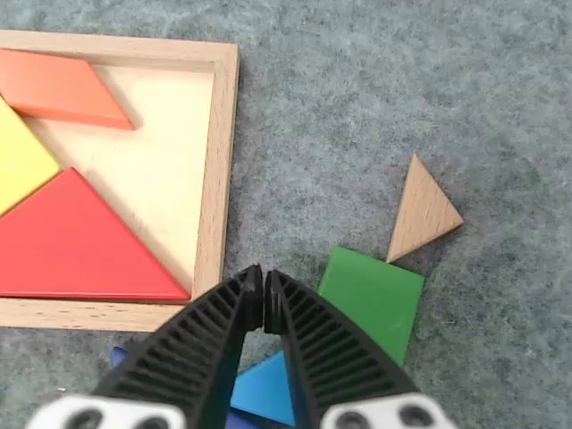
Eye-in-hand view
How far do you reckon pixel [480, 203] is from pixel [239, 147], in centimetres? About 10.3 centimetres.
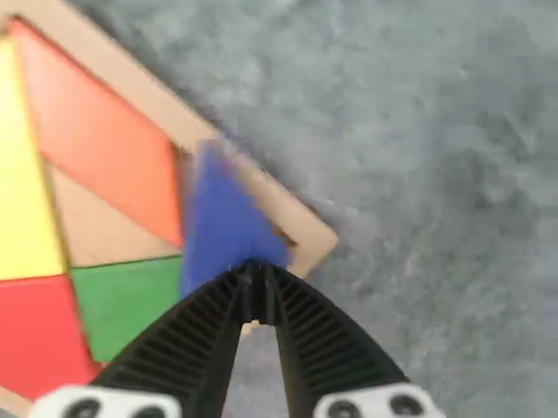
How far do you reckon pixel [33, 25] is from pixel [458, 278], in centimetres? About 17.7 centimetres.
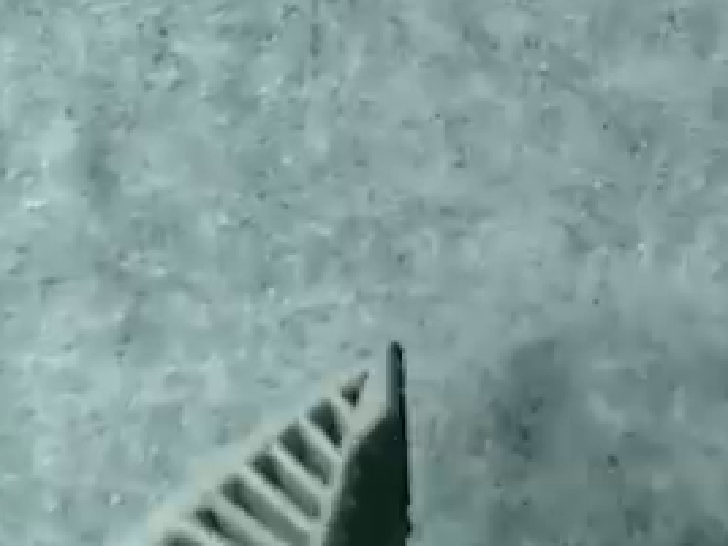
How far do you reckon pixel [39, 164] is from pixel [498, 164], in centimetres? About 5.3 centimetres.
